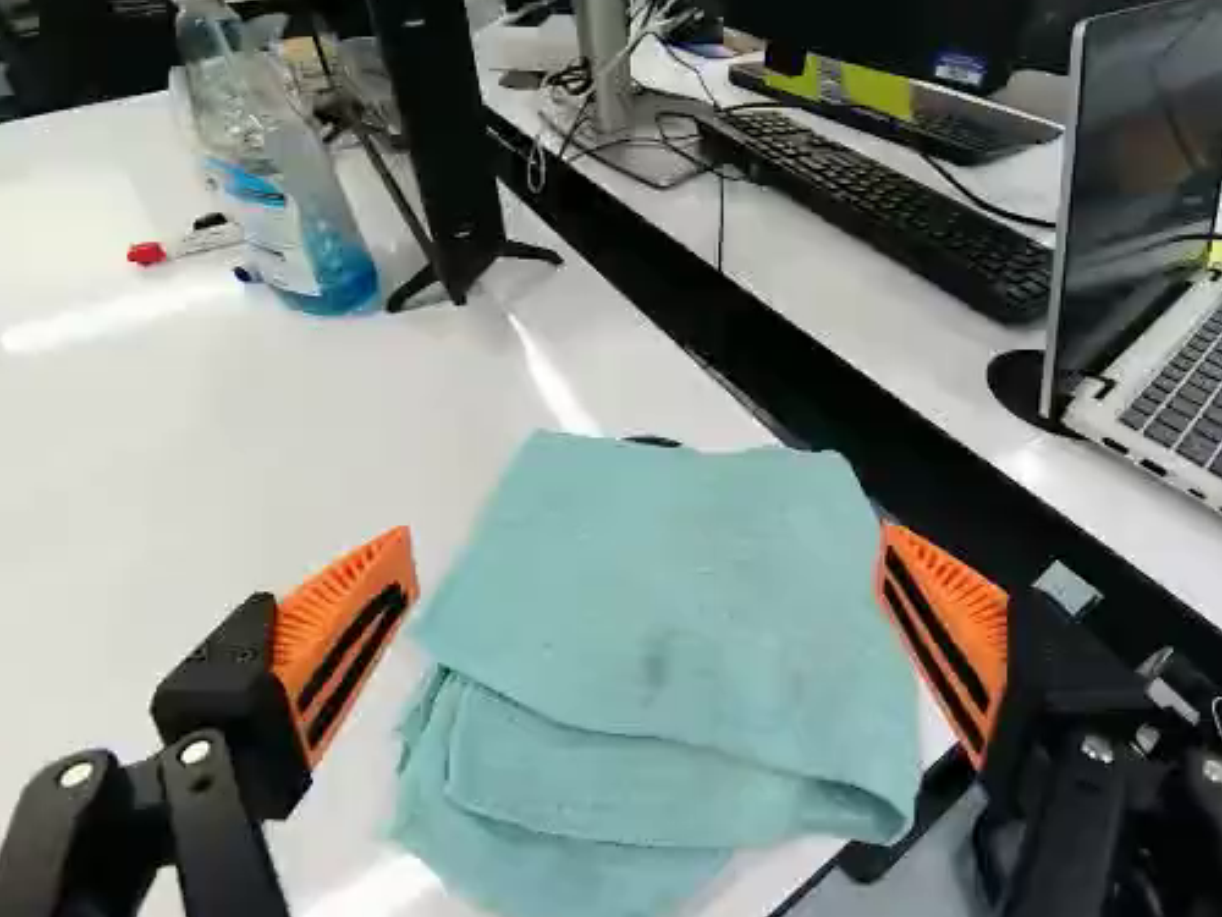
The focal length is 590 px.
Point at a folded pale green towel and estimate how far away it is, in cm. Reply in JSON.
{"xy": [656, 659], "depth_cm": 24.8}
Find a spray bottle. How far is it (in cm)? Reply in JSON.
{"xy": [267, 145], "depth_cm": 40.2}
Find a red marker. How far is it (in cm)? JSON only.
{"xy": [184, 248], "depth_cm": 53.7}
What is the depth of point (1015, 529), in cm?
35.7
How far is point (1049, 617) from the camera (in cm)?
12.0
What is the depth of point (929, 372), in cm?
41.6
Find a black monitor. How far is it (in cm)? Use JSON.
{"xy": [419, 47], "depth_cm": 31.8}
